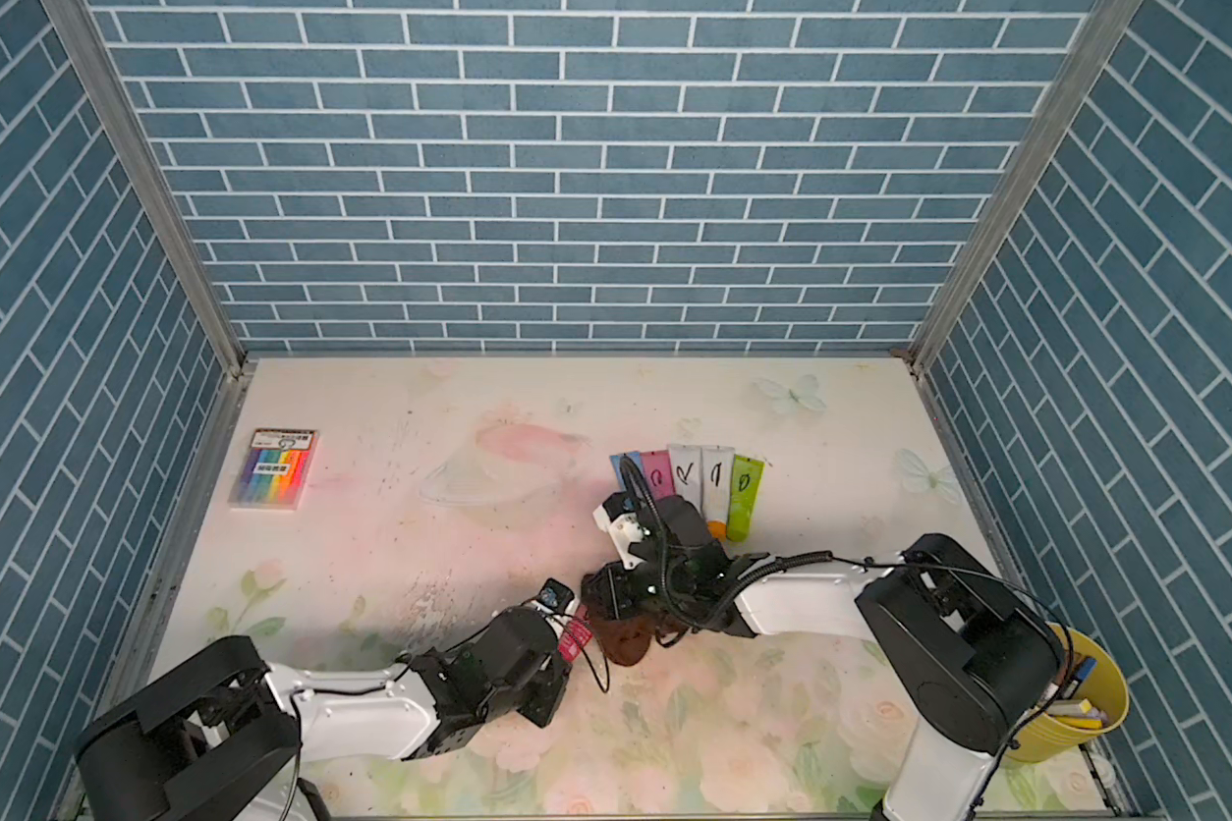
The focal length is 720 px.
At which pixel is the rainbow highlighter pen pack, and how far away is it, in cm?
(275, 465), 106.9 cm
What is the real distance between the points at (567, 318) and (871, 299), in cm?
50.2
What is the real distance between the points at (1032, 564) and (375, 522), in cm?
91.9
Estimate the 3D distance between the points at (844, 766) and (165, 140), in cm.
115.5
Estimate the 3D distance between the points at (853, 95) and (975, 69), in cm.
14.5
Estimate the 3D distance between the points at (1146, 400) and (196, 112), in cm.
119.2
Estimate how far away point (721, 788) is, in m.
0.813
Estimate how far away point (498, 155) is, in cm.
98.4
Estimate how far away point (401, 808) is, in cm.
79.2
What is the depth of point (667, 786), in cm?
81.2
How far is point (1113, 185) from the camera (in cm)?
85.6
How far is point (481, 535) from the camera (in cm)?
101.8
